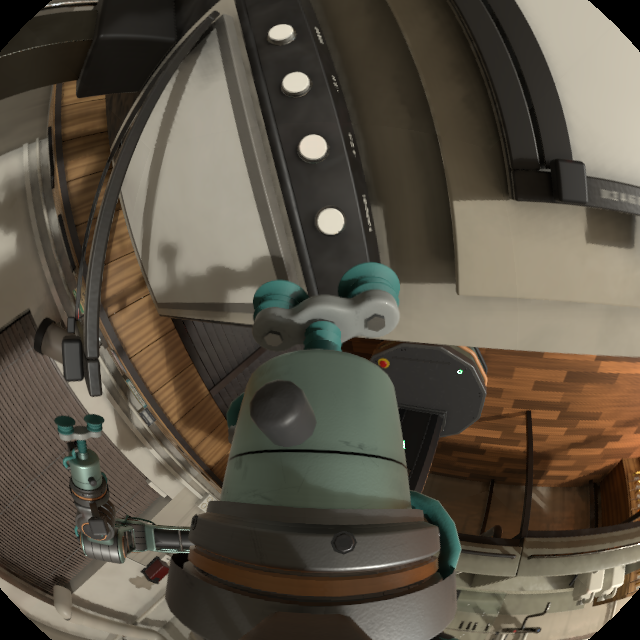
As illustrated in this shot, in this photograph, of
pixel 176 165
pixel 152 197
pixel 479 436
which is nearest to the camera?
pixel 176 165

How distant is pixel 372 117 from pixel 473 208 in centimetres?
13.5

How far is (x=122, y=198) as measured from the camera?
0.360 meters

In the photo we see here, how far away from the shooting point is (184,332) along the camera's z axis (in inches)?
28.12

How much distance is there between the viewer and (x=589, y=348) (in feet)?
0.541

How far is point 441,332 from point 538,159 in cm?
21.0

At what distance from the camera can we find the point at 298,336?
11.7cm

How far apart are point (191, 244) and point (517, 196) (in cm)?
34.9

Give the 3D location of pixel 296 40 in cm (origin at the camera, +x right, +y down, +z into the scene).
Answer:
(-2.2, -26.7, 13.1)

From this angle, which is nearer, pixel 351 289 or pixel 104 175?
pixel 351 289

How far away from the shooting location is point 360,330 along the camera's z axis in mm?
114

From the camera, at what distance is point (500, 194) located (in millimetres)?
141

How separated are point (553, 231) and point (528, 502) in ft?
3.640

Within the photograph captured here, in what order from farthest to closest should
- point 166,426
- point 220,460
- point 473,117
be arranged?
point 220,460 > point 166,426 > point 473,117

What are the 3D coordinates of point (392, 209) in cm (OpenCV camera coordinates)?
(7.4, -11.2, 23.1)

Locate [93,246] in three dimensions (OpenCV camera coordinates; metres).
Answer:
(-0.124, -0.040, 0.094)

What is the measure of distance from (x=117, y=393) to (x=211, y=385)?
1.535 ft

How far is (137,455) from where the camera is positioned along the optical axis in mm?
818

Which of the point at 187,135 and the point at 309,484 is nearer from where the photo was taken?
the point at 309,484

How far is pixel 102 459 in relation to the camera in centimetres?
71.3

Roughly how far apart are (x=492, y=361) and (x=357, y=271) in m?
1.169

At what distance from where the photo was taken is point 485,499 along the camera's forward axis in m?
1.208

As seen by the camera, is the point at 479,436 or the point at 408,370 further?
the point at 479,436
